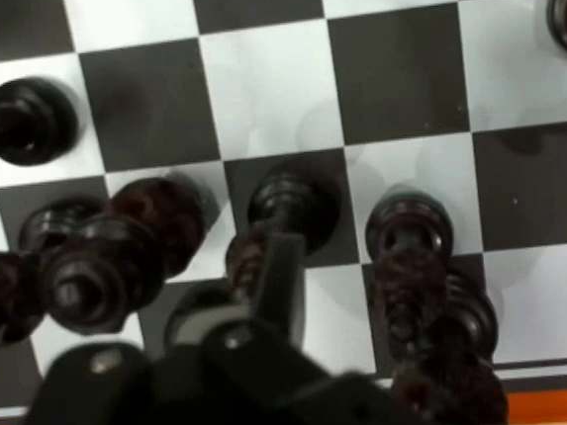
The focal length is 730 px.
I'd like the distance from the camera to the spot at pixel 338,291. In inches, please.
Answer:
9
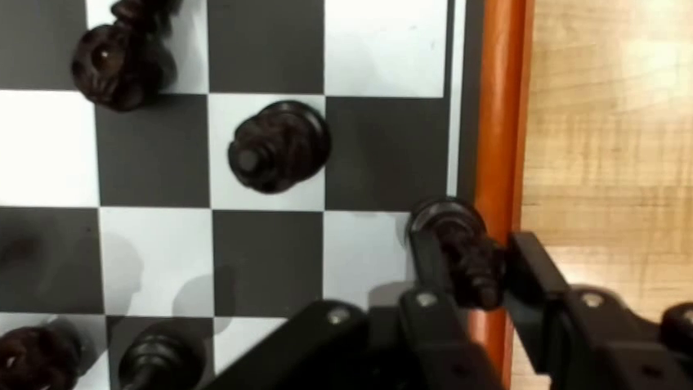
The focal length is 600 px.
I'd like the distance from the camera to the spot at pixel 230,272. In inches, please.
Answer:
8
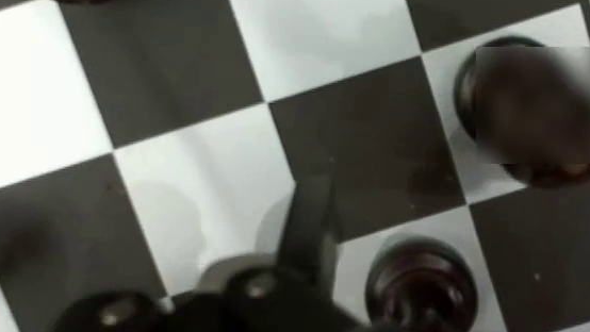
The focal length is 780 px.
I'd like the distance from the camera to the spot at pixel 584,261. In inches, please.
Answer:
7
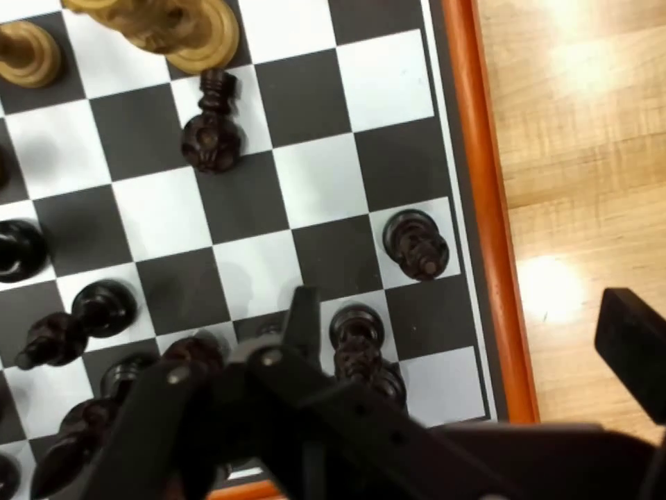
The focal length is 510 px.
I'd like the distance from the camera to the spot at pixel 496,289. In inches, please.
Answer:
10
